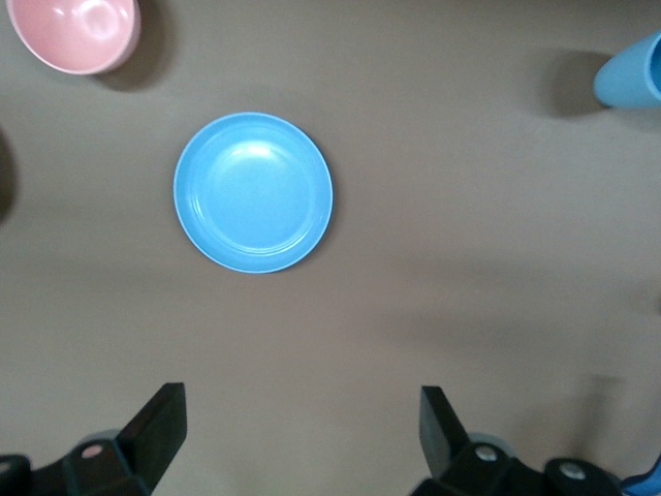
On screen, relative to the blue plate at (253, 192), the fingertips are lower.
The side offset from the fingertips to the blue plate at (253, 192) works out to 0.087 m left.
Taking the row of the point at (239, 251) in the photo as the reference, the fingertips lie below it.
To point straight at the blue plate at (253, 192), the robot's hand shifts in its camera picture up.
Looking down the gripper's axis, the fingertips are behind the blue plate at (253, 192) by 0.361 m.
